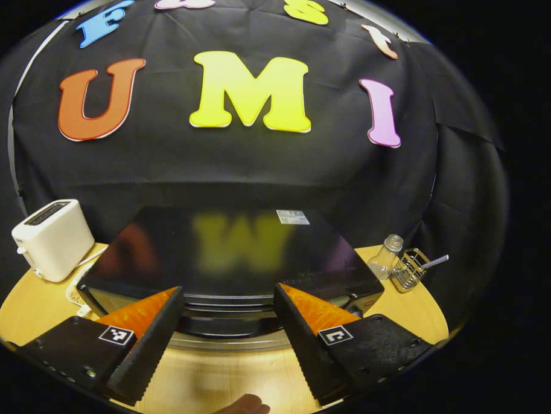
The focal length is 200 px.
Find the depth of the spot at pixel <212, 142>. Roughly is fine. 49 cm
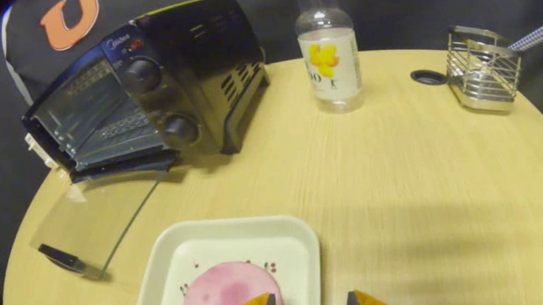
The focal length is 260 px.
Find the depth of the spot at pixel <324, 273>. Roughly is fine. 16 cm
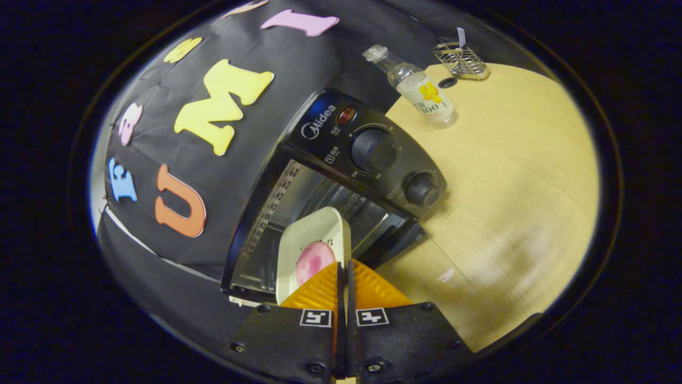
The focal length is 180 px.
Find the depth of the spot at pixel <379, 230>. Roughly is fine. 21 cm
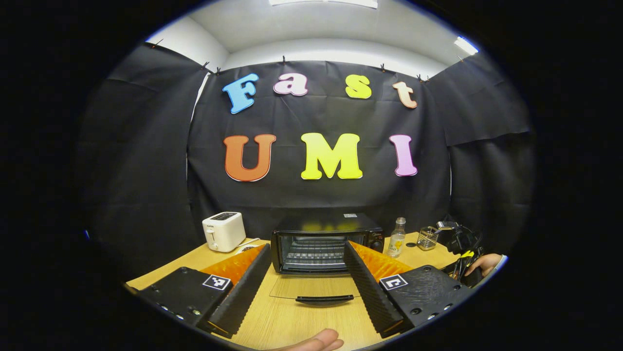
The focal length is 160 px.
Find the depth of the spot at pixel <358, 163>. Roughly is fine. 90 cm
